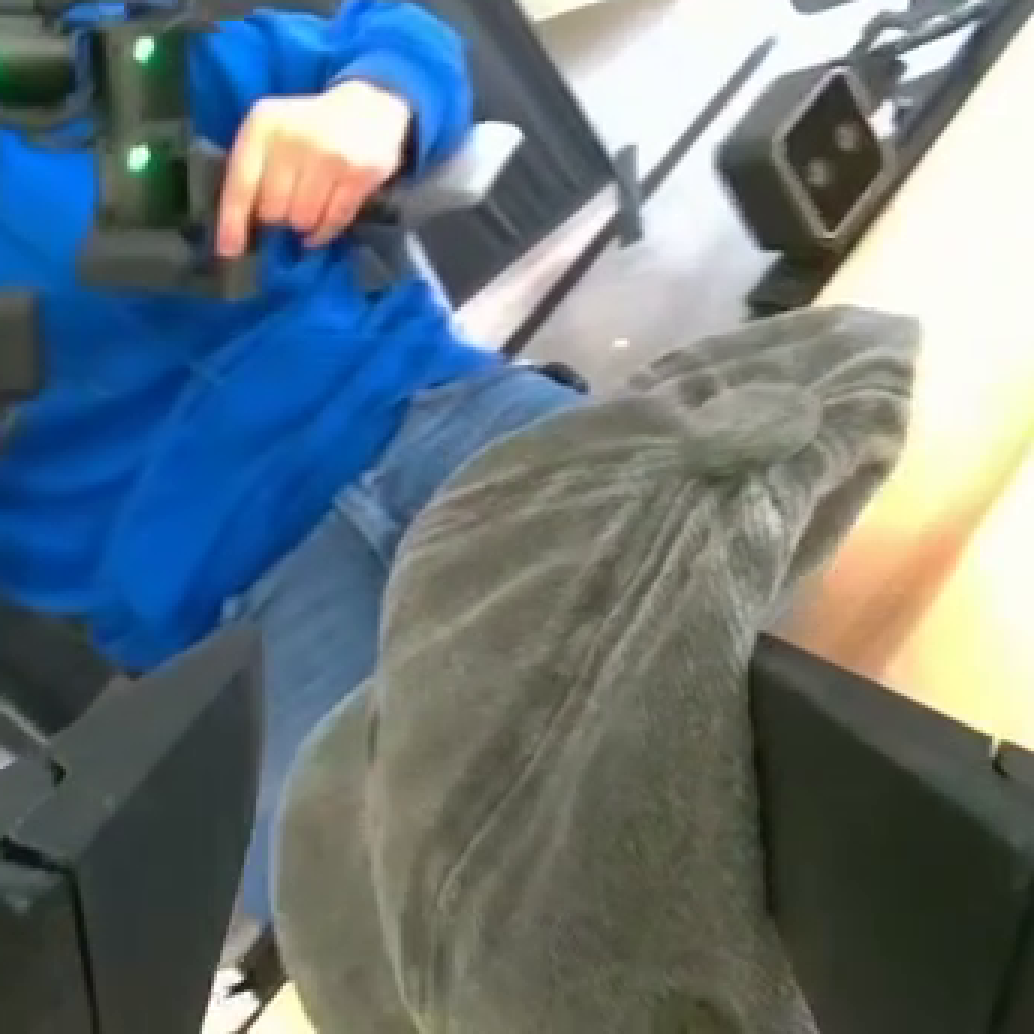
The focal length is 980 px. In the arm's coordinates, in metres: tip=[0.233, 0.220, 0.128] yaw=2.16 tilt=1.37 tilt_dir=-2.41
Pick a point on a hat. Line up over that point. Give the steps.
Hat: pixel (601, 643)
Spot straight below the gripper: (502, 665)
Error right in the image ≈ 0.011 m
Error up in the image ≈ -0.001 m
Image right, in the arm's axes = (cos(yaw), sin(yaw)) = (cos(2.16), sin(2.16)) = (-0.556, 0.831)
Image up, in the arm's axes = (-sin(yaw), cos(yaw)) = (-0.831, -0.556)
Move = error right × image right + error up × image up = 0.011 × (-0.556, 0.831) + (-0.001) × (-0.831, -0.556) = (-0.005, 0.010) m
New position = tip + move = (0.233, 0.220) + (-0.005, 0.010) = (0.228, 0.230) m
Length of the move = √((-0.005)² + 0.010²) = 0.011 m
Lined up already (within 0.02 m)? 0.011 < 0.02, so yes
